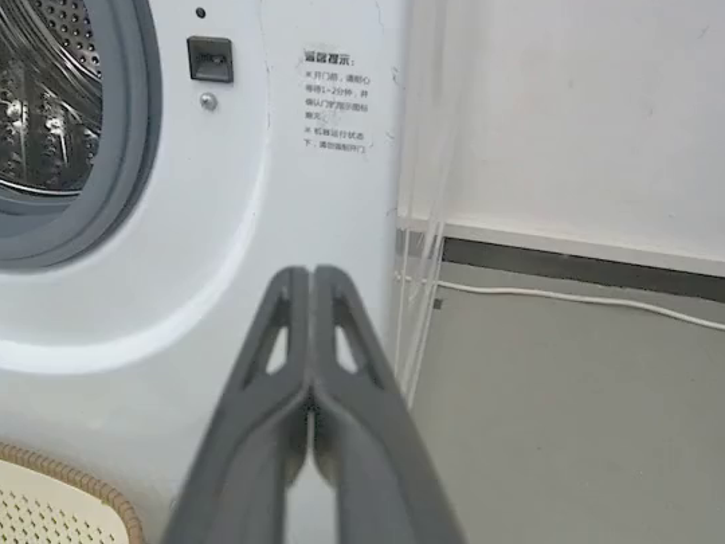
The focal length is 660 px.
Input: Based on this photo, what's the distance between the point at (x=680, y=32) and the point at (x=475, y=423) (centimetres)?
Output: 48.1 centimetres
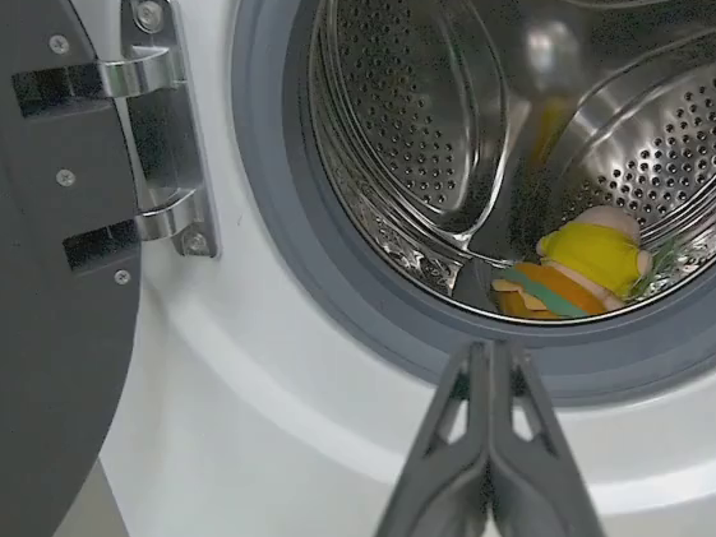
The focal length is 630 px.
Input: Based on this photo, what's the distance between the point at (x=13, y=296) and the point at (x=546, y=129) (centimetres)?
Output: 46.8 centimetres
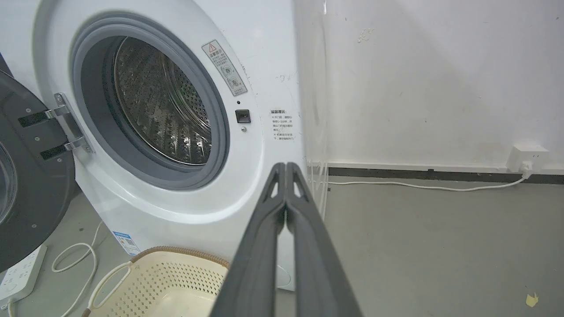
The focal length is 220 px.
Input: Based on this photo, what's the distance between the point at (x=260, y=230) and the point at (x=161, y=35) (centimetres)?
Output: 35.0 centimetres
